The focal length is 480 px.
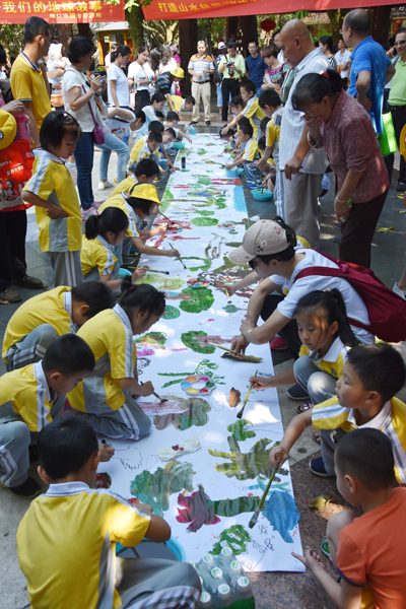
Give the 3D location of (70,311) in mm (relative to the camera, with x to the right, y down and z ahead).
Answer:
(-611, 30, 2205)

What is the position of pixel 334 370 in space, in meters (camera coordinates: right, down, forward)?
(0.54, 0.27, 1.95)

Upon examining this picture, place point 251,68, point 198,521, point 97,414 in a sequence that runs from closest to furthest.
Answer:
1. point 198,521
2. point 97,414
3. point 251,68

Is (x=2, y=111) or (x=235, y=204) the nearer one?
(x=2, y=111)

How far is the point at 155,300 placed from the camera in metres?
2.12

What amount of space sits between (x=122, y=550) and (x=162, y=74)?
29.6 ft

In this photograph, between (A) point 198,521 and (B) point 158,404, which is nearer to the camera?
(A) point 198,521

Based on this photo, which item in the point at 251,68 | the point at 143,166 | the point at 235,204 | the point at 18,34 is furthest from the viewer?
the point at 18,34

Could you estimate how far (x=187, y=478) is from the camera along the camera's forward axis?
6.36 feet

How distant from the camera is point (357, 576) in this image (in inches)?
48.7

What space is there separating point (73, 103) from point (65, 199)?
176 cm

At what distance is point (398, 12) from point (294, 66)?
11118mm

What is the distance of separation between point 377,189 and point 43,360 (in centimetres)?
208

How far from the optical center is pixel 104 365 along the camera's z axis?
2.11m

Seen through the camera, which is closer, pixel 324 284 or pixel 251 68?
pixel 324 284

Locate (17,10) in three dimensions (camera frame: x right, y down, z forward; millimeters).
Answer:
(-3825, -6067, 9867)

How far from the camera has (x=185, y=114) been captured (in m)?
11.1

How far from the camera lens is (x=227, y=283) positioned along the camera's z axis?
351cm

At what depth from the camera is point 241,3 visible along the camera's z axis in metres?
8.58

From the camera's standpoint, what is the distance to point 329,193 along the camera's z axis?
568 cm

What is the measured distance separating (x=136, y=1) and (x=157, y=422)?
12321mm

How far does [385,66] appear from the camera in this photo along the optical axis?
365 cm

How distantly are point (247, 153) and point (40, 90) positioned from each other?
10.1 feet
